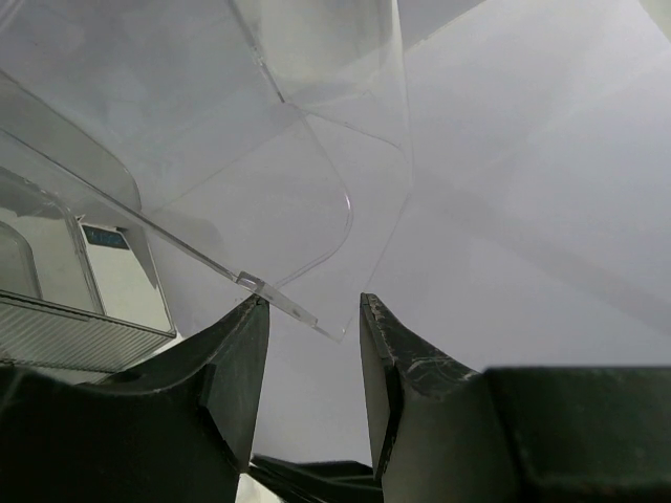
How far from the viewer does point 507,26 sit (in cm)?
70.3

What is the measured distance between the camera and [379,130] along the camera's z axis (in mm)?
714

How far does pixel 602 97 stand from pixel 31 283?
2.722 feet

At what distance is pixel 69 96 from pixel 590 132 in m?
0.733

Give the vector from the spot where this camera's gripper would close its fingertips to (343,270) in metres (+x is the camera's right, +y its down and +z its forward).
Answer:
(0.032, 0.010, 0.562)

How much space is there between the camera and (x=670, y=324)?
63.9cm

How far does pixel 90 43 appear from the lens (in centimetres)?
27.6

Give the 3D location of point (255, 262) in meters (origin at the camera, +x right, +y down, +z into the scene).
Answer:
(-0.126, 0.013, 0.720)

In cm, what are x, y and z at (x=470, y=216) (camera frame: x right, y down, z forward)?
(24.1, -6.6, 69.4)

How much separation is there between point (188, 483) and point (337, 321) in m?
0.640

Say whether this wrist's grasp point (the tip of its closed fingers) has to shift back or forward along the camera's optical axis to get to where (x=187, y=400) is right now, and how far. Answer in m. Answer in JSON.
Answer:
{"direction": "back", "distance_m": 0.082}

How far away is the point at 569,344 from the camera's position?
658mm

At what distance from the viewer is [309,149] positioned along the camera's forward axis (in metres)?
0.726

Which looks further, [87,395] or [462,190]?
[462,190]

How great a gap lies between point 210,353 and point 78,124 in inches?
12.51

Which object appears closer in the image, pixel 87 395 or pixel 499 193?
pixel 87 395

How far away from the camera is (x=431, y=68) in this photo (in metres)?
0.715

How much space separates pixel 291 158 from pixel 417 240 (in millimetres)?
261

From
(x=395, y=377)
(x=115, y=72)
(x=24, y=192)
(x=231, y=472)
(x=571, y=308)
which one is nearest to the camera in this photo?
(x=395, y=377)

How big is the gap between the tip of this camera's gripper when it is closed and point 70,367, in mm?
204

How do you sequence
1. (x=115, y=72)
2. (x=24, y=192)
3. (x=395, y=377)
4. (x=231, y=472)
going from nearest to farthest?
1. (x=395, y=377)
2. (x=231, y=472)
3. (x=115, y=72)
4. (x=24, y=192)

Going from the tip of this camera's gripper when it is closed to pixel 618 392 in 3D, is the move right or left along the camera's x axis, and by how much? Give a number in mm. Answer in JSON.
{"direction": "right", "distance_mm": 29}

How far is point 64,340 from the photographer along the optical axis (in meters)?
0.238

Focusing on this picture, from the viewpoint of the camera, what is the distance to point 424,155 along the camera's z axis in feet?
2.327

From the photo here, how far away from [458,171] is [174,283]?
1.752 feet

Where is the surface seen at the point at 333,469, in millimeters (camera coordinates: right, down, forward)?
(4, 128, 245)

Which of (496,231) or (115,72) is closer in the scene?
(115,72)
